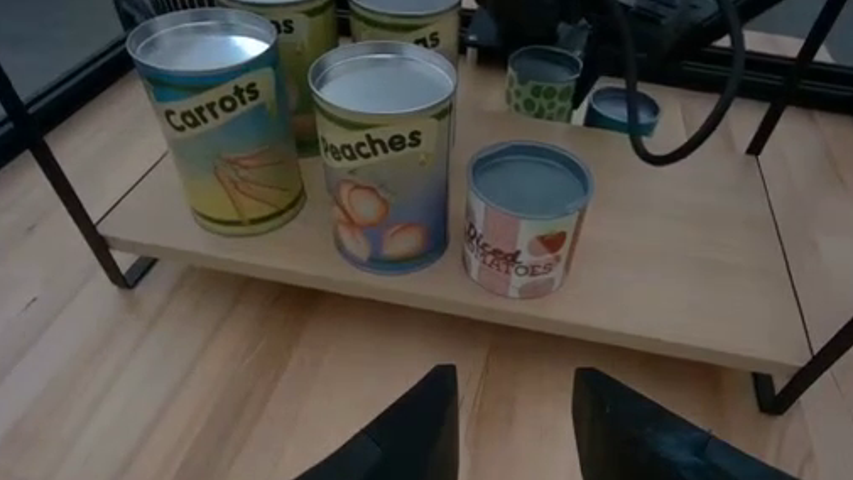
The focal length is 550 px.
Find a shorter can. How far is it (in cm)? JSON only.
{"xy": [522, 217], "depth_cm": 25.4}
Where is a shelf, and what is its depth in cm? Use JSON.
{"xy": [674, 266], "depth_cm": 32.8}
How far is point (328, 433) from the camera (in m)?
0.284
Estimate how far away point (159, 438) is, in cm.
27.3
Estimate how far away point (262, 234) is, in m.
0.318
